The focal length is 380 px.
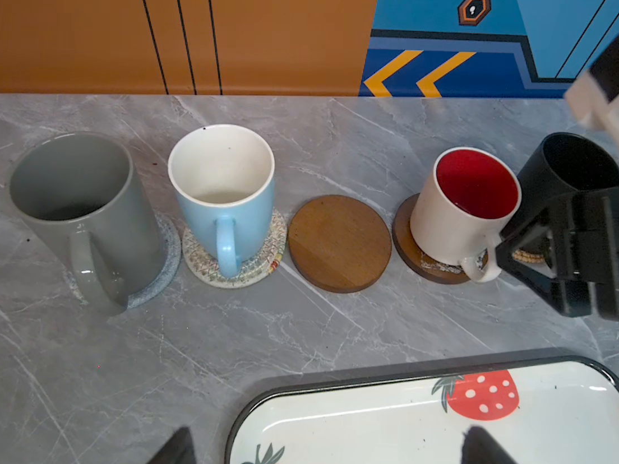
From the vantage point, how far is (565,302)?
21.2 cm

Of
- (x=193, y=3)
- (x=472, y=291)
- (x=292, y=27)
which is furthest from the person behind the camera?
(x=292, y=27)

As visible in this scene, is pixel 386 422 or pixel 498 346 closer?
pixel 386 422

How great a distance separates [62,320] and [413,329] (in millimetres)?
317

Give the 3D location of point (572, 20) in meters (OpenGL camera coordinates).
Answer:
(0.374, 0.281, -0.516)

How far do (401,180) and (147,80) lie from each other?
0.363 metres

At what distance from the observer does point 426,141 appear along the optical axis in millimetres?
506

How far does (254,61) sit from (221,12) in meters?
0.071

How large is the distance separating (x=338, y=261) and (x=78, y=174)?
23.5cm

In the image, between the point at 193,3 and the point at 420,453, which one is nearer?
the point at 420,453

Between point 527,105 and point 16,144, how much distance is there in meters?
0.687

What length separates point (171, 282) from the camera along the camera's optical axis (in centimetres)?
37.0

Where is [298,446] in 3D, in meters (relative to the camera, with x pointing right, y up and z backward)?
(-0.008, -0.158, -0.297)

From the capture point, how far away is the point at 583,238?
0.201 m

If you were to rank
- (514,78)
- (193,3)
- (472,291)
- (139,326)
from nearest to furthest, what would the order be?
(139,326) → (472,291) → (193,3) → (514,78)

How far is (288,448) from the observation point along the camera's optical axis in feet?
0.969

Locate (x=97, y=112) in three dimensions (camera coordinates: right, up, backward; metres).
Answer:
(-0.260, 0.138, -0.484)

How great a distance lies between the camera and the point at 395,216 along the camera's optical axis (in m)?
0.419

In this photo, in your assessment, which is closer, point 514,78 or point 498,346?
point 498,346

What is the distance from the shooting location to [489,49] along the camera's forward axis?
538 millimetres

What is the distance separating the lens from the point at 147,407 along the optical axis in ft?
1.017

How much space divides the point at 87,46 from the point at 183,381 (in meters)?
0.403

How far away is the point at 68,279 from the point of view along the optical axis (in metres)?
0.364
